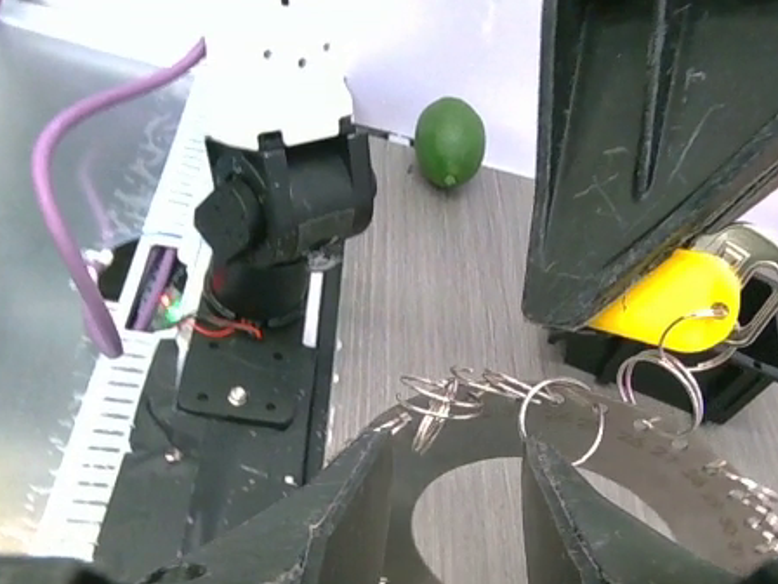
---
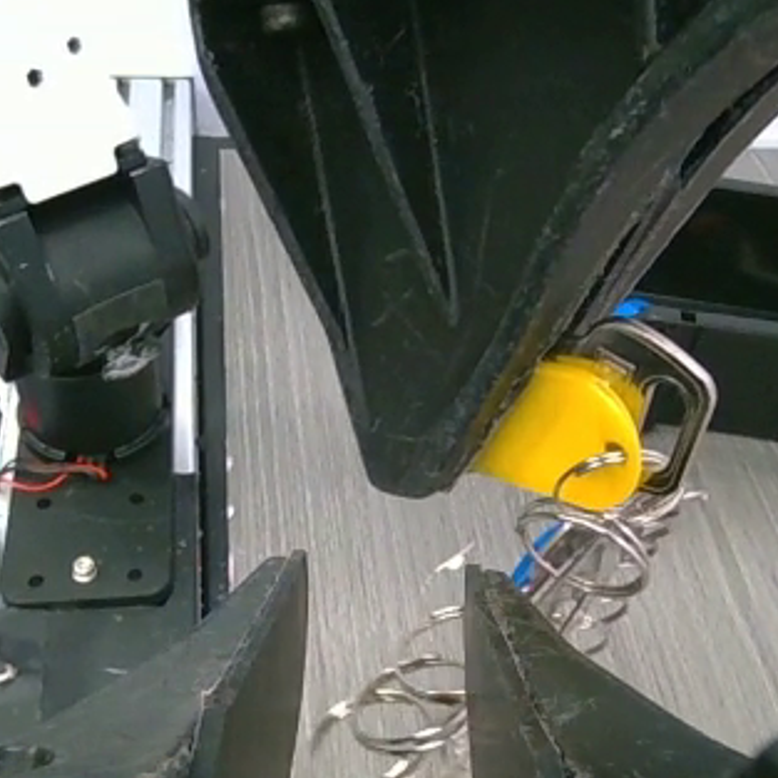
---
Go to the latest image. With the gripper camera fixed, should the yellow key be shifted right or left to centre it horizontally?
left
